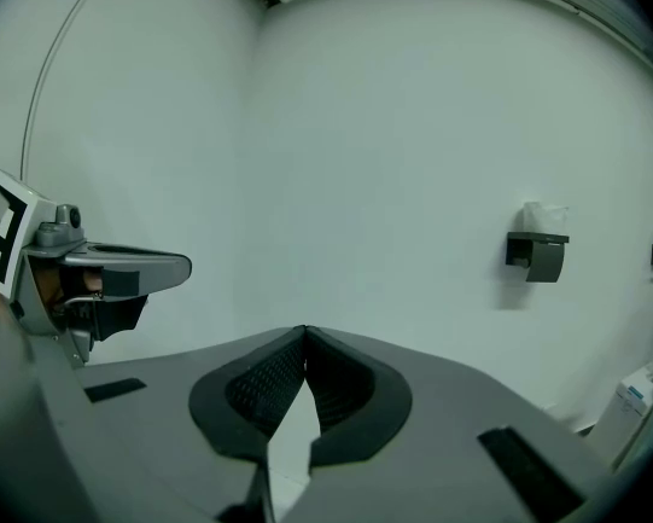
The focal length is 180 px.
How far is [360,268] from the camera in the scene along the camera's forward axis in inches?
23.32

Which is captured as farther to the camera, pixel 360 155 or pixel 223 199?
pixel 223 199

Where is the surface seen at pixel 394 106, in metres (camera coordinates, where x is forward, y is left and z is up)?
(0.467, -0.238, 0.501)

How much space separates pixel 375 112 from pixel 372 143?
0.378ft

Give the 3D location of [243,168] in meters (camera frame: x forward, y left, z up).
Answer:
(0.678, 0.359, 0.401)

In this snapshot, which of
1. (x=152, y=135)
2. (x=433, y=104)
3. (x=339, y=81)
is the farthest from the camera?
(x=339, y=81)

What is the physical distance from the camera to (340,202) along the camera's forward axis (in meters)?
0.58

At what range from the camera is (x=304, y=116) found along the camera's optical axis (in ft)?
1.84

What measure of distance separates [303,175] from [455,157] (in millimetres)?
505

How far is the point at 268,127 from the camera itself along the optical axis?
615mm

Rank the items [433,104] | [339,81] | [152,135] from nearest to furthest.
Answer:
1. [152,135]
2. [433,104]
3. [339,81]

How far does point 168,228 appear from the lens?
0.44m

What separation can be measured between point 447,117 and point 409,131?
0.449ft

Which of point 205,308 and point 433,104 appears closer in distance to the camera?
point 433,104

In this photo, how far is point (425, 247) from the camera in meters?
0.52

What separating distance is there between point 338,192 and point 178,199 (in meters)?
0.54

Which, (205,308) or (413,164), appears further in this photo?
(205,308)

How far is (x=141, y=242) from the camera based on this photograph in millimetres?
368

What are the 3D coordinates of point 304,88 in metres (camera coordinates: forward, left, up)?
(0.541, 0.072, 0.688)

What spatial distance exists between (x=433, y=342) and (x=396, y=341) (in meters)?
0.12

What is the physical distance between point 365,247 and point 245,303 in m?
0.57

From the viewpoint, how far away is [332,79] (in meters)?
0.50

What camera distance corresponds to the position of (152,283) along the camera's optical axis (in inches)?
3.83
